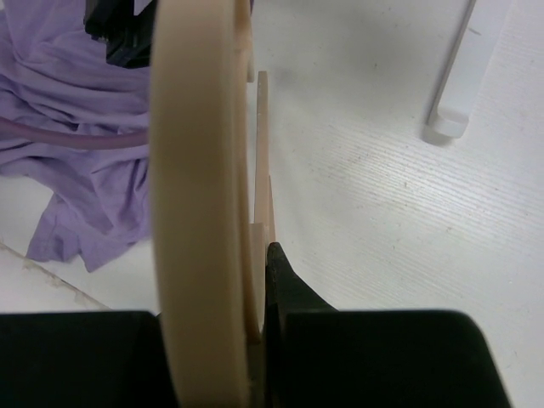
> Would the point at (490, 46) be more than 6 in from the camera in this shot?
yep
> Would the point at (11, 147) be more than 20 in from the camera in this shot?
nope
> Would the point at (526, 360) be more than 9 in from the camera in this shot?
yep
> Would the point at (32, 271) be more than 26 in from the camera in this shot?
nope
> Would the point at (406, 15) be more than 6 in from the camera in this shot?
yep
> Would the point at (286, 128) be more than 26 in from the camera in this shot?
nope
